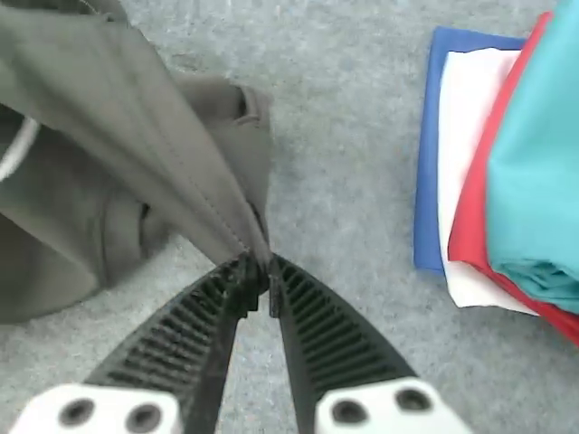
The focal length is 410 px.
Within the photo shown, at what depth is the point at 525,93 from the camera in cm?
20.0

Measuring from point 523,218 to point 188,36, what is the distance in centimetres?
20.5

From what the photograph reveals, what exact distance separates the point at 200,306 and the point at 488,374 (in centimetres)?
22.3

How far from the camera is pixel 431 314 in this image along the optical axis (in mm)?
253

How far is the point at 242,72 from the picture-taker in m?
0.25

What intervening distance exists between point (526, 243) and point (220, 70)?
18.6 centimetres

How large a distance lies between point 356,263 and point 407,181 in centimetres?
5.9

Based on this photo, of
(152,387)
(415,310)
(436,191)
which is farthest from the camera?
(415,310)

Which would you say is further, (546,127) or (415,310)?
(415,310)

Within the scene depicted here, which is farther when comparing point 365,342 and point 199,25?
point 199,25

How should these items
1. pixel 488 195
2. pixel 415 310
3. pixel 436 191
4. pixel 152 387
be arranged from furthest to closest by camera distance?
pixel 415 310 → pixel 436 191 → pixel 488 195 → pixel 152 387

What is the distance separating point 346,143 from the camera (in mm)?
249

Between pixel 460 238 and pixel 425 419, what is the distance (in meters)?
0.14

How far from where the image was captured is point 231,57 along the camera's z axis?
0.811 ft

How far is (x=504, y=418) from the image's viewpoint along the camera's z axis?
0.839 feet

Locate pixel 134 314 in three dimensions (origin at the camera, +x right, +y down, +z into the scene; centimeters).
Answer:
(-9.0, 6.2, 24.9)

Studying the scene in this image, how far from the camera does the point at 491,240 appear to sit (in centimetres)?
18.1

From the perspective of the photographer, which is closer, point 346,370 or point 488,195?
point 346,370

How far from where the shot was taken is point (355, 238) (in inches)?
9.86

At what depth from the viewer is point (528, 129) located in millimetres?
197

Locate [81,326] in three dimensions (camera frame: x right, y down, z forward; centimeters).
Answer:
(-12.2, 6.9, 24.9)

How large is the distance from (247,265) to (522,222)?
0.404 feet

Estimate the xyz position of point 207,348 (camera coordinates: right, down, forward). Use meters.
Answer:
(-0.017, 0.031, 0.094)
